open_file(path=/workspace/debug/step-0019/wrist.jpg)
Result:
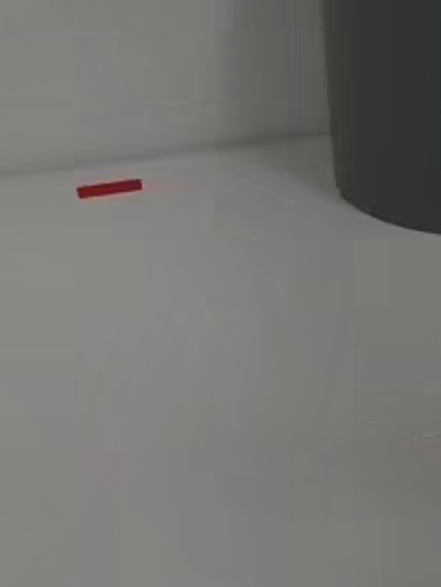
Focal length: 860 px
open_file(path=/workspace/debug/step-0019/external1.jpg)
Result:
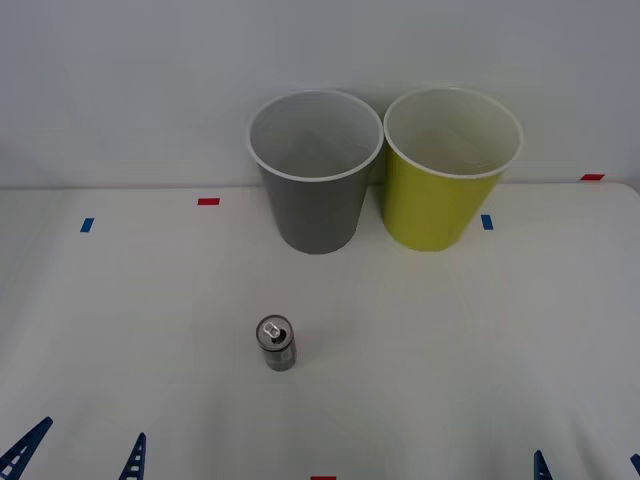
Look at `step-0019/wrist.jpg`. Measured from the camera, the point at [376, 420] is 38.4 cm away.
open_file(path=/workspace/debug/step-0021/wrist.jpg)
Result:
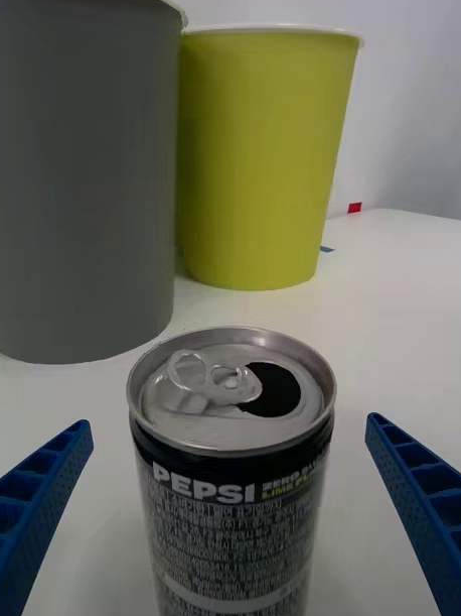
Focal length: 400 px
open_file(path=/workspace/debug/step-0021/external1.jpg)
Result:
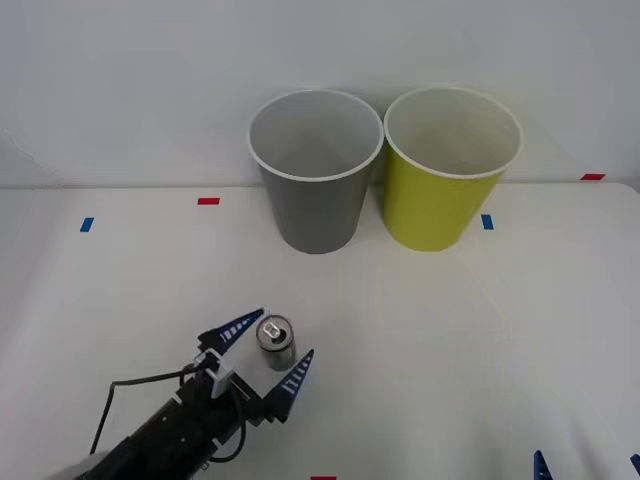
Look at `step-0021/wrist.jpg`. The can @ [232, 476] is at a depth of 8.0 cm.
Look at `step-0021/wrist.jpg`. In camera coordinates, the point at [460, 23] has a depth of 67.9 cm.
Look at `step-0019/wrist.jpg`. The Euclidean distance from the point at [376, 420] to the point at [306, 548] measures 8.1 cm.
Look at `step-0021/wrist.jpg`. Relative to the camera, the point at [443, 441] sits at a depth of 21.4 cm.
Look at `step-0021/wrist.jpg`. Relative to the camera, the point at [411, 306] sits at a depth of 37.2 cm.
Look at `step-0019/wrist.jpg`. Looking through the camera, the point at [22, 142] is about 60.8 cm away.
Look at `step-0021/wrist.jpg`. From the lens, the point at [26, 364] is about 29.0 cm away.
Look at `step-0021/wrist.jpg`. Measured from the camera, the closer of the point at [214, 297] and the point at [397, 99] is the point at [214, 297].
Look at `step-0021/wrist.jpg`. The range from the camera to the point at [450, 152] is 78.9 cm.
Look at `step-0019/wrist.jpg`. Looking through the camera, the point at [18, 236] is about 54.4 cm away.
